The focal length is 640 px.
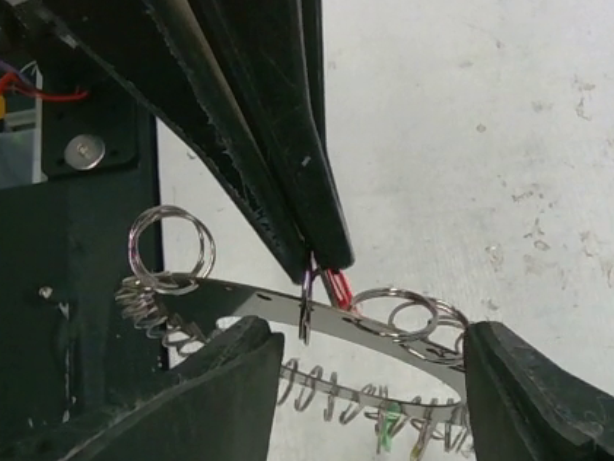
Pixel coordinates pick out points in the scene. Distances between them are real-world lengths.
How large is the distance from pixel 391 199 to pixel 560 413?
36.9 centimetres

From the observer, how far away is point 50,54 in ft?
1.58

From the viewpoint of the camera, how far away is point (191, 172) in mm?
478

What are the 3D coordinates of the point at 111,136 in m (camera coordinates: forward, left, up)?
(0.491, 0.142, 0.069)

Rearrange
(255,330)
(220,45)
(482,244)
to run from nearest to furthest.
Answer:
(220,45)
(255,330)
(482,244)

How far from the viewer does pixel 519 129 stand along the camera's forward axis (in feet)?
1.50

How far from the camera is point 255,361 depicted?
0.411 ft

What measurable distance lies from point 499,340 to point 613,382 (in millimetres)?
309

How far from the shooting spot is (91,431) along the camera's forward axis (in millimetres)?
86

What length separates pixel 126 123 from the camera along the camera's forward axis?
493mm

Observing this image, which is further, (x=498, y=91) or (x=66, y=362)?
(x=498, y=91)

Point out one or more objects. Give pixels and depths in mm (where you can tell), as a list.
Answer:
- keyring (412,320)
- red-tagged key (337,289)
- yellow tag (416,448): 375 mm

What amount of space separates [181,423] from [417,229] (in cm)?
36.2

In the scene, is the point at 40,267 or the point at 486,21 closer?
the point at 40,267

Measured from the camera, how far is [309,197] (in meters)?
0.13

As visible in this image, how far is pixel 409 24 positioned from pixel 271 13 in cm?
43.0

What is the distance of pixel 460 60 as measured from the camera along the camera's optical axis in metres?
0.49

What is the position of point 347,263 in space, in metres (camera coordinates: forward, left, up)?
(0.139, -0.009, -0.007)
